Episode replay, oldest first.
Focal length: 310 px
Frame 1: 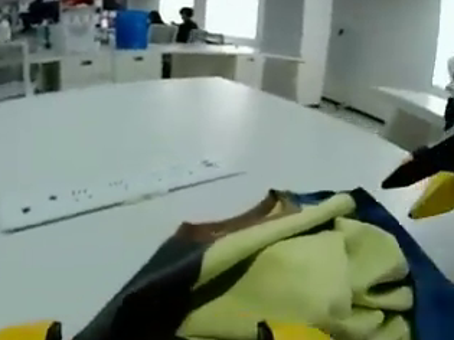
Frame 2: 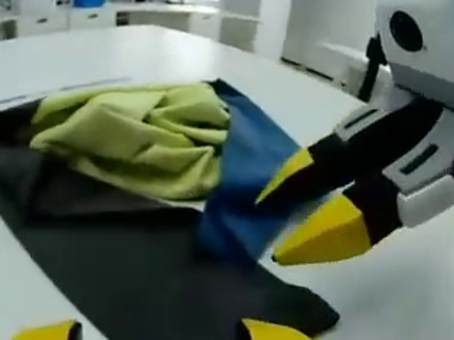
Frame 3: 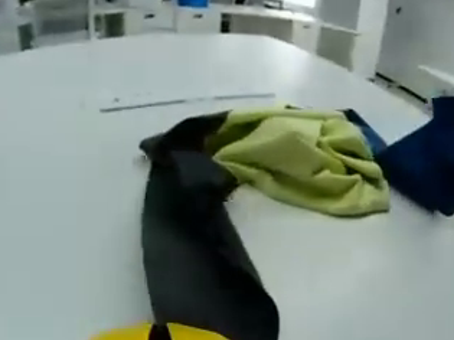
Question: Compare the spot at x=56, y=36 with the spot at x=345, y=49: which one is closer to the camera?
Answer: The spot at x=56, y=36.

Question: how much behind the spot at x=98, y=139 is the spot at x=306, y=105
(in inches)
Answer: 7.0 inches.

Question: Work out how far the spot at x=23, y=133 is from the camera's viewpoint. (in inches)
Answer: 12.9 inches.

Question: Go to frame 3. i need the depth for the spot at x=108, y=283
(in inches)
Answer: 7.2 inches.

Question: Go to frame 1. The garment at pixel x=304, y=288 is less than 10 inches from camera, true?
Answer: Yes.

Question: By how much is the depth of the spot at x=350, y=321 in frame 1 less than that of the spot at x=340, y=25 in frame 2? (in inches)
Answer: 163.2 inches.

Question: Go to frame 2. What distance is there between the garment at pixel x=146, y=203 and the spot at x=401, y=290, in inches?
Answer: 7.7 inches.

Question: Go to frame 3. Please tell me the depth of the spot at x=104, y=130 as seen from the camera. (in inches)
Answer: 13.8 inches.

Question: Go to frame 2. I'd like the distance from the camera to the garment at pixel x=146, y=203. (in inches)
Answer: 7.7 inches.

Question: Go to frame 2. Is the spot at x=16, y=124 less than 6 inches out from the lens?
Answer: No.

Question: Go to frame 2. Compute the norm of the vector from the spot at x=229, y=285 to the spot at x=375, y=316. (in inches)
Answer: 3.9 inches.

